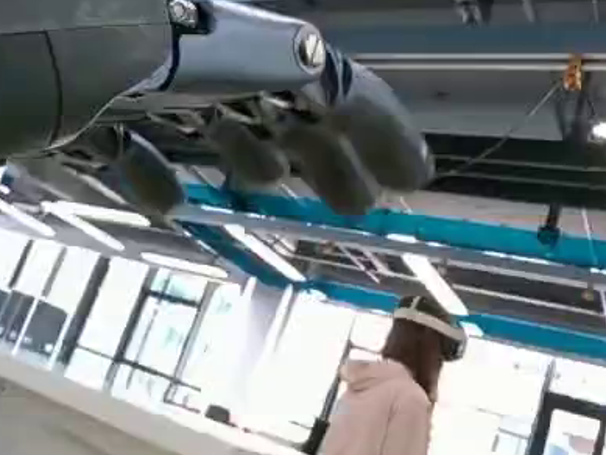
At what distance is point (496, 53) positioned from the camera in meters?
2.43

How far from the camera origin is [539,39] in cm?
238.9

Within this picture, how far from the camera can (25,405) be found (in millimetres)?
646

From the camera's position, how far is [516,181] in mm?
3639
